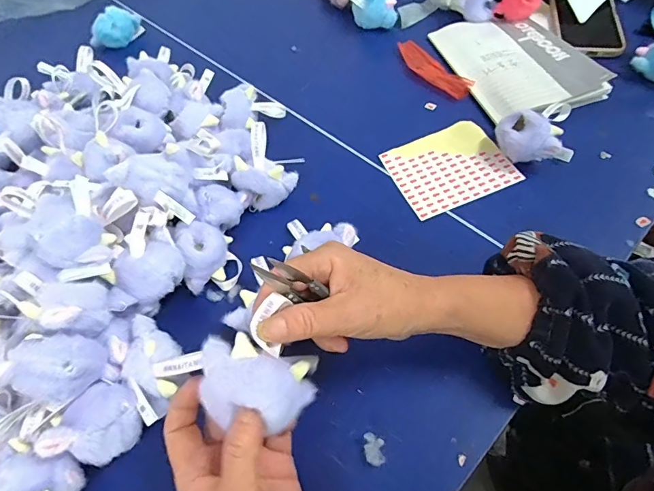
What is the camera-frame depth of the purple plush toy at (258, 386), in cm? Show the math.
Edge pixels: (199, 386), (316, 387)
Physical size across the line of sight ≈ 7.1 cm
Apparent size = √((316 - 199)² + (387 - 386)²) = 117 px
Focal length ≈ 420 px
Depth = focal length · physical size / apparent size = 420 · 7.1 / 117 = 25.5 cm
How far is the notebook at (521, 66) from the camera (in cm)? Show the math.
Edge pixels: (428, 35), (614, 77)
Physical size across the line of sight ≈ 24.3 cm
Apparent size = √((614 - 428)² + (77 - 35)²) = 191 px
Depth = focal length · physical size / apparent size = 420 · 24.3 / 191 = 53.4 cm
